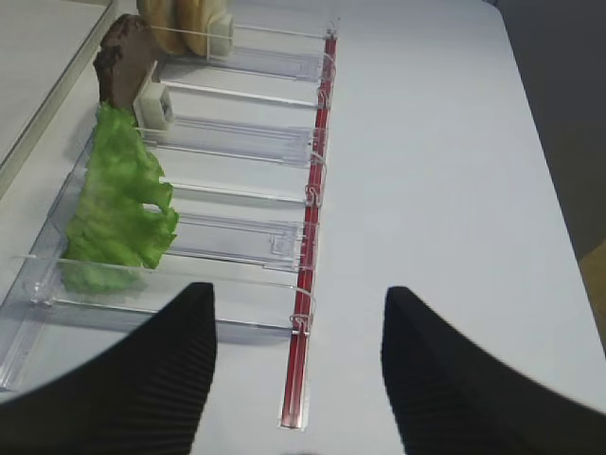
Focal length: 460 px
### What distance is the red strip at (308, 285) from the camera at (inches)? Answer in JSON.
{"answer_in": 12.6}

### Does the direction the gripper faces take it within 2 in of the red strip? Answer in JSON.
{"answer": false}

